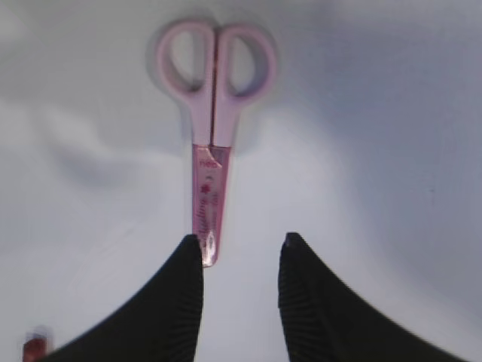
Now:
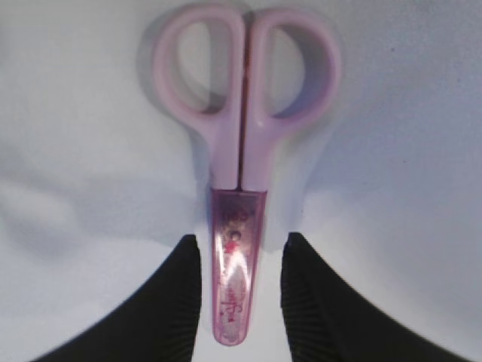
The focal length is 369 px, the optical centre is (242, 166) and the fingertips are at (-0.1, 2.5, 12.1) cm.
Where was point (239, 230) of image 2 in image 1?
[211, 175]
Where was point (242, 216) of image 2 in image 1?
[214, 164]
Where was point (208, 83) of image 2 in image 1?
[191, 72]
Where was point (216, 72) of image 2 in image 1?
[197, 65]
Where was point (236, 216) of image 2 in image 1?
[209, 164]
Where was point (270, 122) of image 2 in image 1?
[231, 99]
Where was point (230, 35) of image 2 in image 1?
[205, 41]
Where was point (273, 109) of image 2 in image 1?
[235, 91]
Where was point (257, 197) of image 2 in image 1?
[224, 151]
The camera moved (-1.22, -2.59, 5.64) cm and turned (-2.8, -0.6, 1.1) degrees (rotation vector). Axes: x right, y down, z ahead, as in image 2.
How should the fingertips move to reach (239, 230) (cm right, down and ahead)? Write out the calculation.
In image 1: (211, 175)
Lens distortion: small
Corrected for the turn = (211, 175) rotated by (2.8, 0.6, -1.1) degrees = (215, 158)
Disparity in y = 158 − 230 = -72 px
Pixels from centre = 158 − 166 = -8 px
Depth = (focal length × move down − pixels from centre × move ahead) ÷ disparity = (369 × (-2.59) − (-8) × 5.64) ÷ (-72) = (-955.71 − (-45.12)) ÷ (-72) = -910.59 ÷ (-72) = 12.6 cm
Right of the camera = (x − centre x) × depth ÷ focal length = (239 − 242) × 12.6 ÷ 369 = -0.1 cm
Down from the camera = (y − centre y) × depth ÷ focal length = (230 − 166) × 12.6 ÷ 369 = 2.2 cm
Offset = (right, down, depth) − fingertips = (-0.1, 2.2, 12.6) − (-0.1, 2.5, 12.1) = (0.0, -0.3, 0.5) cm
If I closed now, would that point be between the fingertips? maybe
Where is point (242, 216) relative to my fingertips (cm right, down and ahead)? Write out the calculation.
In image 1: (214, 164)
Lens distortion: small
Corrected for the turn = (214, 164) rotated by (2.8, 0.6, -1.1) degrees = (218, 146)
Disparity in y = 146 − 216 = -70 px
Pixels from centre = 146 − 166 = -20 px
Depth = (focal length × move down − pixels from centre × move ahead) ÷ disparity = (369 × (-2.59) − (-20) × 5.64) ÷ (-70) = (-955.71 − (-112.8)) ÷ (-70) = -842.91 ÷ (-70) = 12.0 cm
Right of the camera = (x − centre x) × depth ÷ focal length = (242 − 242) × 12.0 ÷ 369 = 0.0 cm
Down from the camera = (y − centre y) × depth ÷ focal length = (216 − 166) × 12.0 ÷ 369 = 1.6 cm
Offset = (right, down, depth) − fingertips = (0.0, 1.6, 12.0) − (-0.1, 2.5, 12.1) = (0.1, -0.9, -0.1) cm
If I closed now, would that point be between the fingertips? yes
